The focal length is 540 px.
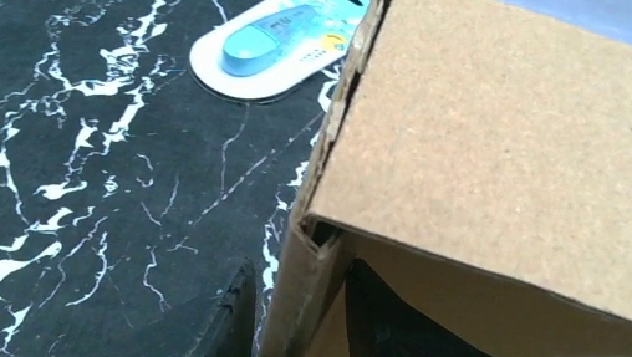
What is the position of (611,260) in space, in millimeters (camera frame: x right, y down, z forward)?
(51, 14, 92)

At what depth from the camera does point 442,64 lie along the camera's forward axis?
4.42 inches

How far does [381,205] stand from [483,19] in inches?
2.34

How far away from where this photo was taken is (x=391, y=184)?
9.2 centimetres

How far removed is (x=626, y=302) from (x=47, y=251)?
0.761 feet

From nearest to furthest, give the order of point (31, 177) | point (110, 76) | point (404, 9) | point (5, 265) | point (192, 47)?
point (404, 9) → point (5, 265) → point (31, 177) → point (110, 76) → point (192, 47)

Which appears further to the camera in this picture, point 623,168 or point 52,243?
point 52,243

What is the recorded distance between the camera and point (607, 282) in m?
0.089

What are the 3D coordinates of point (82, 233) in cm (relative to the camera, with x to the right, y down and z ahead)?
(-11.0, 2.6, 25.0)

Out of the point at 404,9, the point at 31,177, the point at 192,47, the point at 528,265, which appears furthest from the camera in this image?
the point at 192,47

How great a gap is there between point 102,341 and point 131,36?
207 millimetres

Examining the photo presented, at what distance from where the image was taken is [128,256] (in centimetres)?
24.7

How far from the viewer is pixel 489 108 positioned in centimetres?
10.7

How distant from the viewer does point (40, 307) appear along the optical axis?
0.224 m

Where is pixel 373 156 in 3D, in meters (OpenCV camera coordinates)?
(0.010, -0.004, 0.095)

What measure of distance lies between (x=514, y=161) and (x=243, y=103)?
0.245 m

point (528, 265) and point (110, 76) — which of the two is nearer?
point (528, 265)

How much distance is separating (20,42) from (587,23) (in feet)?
1.455

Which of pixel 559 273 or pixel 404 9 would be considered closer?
pixel 559 273

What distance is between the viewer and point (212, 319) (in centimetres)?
9.8

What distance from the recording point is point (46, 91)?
0.998 feet

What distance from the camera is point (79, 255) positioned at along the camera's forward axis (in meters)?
0.243
